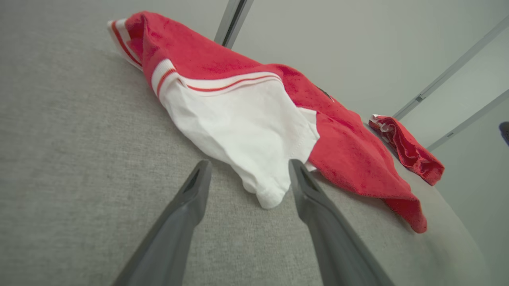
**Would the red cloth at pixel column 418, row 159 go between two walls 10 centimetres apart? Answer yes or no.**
Yes

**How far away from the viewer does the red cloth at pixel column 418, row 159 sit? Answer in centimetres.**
It's 39.5 centimetres away.

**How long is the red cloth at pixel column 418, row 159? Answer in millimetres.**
It comes to about 202 millimetres.

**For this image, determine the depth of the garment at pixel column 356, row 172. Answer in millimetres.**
Roughly 205 millimetres.

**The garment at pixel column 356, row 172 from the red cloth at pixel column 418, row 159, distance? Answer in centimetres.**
roughly 29.9 centimetres

